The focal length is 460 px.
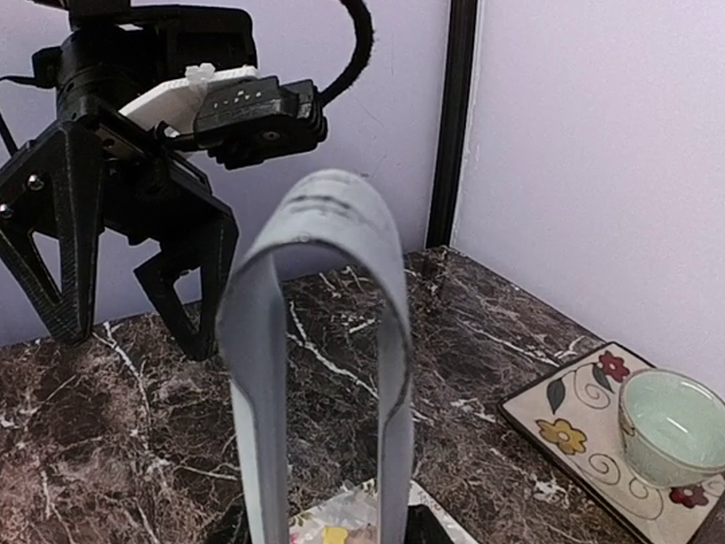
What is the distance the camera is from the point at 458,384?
429mm

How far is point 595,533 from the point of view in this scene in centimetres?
27.6

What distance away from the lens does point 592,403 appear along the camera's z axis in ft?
1.298

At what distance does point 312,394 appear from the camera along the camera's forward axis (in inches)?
15.78

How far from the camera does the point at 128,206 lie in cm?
21.5

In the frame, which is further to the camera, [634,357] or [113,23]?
[634,357]

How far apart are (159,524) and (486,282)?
508 millimetres

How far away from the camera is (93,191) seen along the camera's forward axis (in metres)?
0.148

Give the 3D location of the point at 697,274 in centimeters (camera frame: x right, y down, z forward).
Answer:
(37.8, -0.2, 42.6)

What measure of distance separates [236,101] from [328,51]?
16.65 inches

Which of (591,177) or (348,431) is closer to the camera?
(348,431)

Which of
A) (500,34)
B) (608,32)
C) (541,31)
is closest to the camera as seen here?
(608,32)

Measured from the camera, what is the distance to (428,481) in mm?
323

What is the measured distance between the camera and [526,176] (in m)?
0.613

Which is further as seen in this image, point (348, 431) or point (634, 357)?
point (634, 357)

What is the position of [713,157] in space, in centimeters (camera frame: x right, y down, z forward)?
(37.8, -12.5, 38.6)

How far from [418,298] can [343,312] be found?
3.97 inches

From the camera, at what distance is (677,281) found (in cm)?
44.8

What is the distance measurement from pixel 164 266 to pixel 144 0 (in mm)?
349

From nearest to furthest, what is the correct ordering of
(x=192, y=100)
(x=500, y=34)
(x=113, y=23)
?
(x=192, y=100)
(x=113, y=23)
(x=500, y=34)

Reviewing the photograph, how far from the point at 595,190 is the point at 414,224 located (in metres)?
0.306

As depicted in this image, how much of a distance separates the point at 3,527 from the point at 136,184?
0.877 feet

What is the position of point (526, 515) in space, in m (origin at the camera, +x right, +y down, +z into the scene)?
(0.125, 0.178, 0.294)
